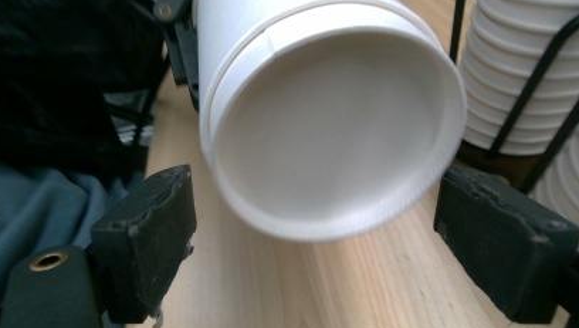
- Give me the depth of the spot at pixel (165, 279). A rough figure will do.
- ~76 mm
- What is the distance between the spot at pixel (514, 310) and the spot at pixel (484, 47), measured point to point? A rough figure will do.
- ~182 mm
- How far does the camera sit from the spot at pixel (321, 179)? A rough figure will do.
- ~109 mm
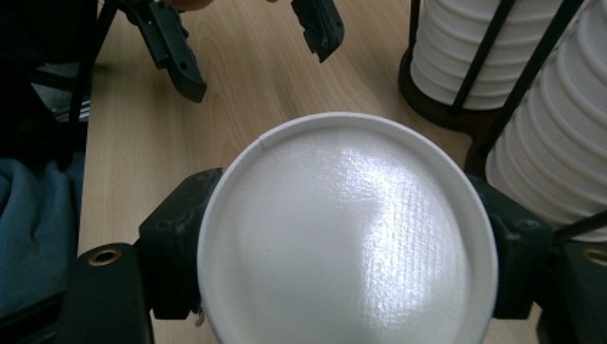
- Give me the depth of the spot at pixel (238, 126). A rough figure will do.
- ~265 mm
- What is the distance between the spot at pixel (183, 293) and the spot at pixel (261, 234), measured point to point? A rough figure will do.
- ~22 mm
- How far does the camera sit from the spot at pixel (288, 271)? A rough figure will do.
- ~74 mm
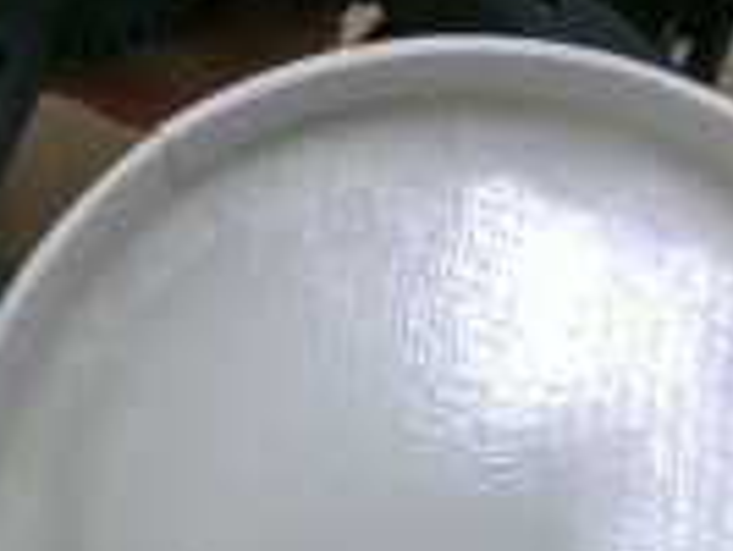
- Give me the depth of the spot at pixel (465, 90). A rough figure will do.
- ~79 mm
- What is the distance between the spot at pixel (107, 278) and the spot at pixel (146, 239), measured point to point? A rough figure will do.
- ~4 mm
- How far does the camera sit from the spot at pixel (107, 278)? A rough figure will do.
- ~76 mm
